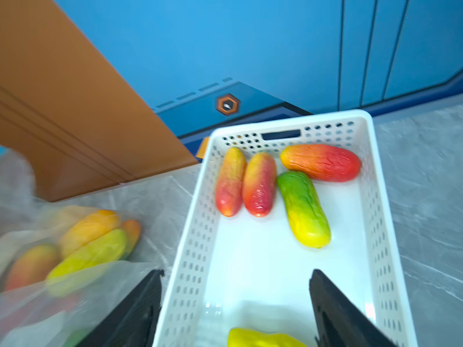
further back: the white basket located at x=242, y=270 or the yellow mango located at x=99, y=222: yellow mango
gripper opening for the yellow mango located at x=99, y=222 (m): 0.043
